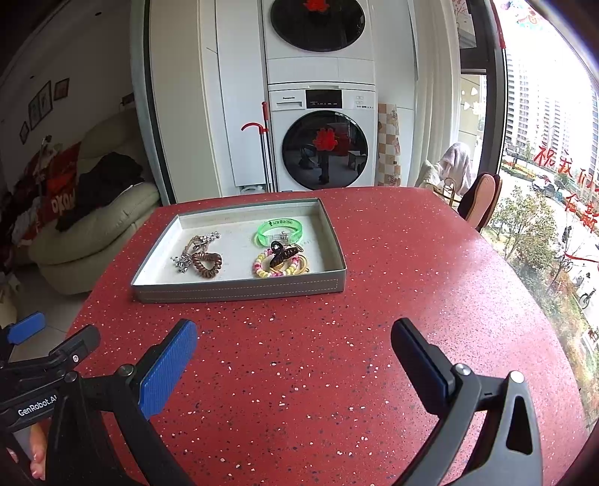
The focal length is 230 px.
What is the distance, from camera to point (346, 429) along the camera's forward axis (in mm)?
151

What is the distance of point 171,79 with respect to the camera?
69.4 centimetres

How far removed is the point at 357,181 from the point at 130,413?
1.441 meters

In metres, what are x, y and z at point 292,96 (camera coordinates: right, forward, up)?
(-0.004, 1.010, 0.843)

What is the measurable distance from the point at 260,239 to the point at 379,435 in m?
0.313

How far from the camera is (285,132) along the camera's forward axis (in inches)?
44.90

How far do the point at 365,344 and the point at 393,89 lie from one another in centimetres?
153.1

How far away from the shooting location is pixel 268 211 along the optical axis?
433 mm

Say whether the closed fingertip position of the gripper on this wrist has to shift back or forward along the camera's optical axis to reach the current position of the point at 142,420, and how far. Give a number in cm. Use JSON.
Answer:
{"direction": "back", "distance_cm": 9.1}

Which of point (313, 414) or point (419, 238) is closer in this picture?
point (313, 414)

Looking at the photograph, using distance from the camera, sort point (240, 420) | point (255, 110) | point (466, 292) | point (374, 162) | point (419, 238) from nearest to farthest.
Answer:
point (240, 420) < point (466, 292) < point (419, 238) < point (255, 110) < point (374, 162)

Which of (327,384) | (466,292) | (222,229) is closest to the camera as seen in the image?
(327,384)

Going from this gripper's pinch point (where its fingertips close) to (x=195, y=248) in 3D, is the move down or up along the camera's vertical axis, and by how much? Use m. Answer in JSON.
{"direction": "up", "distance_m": 0.048}

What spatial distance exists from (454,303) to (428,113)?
1.137 meters

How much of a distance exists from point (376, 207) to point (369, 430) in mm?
418

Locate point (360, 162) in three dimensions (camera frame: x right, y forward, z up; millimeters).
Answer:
(399, 1245, 552)

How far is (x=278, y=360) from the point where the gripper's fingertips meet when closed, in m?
0.110

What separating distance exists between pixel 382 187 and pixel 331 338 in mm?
451

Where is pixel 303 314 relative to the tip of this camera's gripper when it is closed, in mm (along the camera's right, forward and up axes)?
(11, 130, -32)

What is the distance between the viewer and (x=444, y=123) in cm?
81.1

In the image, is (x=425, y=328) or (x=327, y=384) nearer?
(x=327, y=384)

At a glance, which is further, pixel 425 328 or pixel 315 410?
pixel 425 328

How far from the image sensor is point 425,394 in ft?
0.208

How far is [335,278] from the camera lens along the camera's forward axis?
266mm

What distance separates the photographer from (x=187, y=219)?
430mm

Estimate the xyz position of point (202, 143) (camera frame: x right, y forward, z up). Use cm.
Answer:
(-41.5, 90.7, 51.2)

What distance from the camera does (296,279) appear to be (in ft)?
0.862
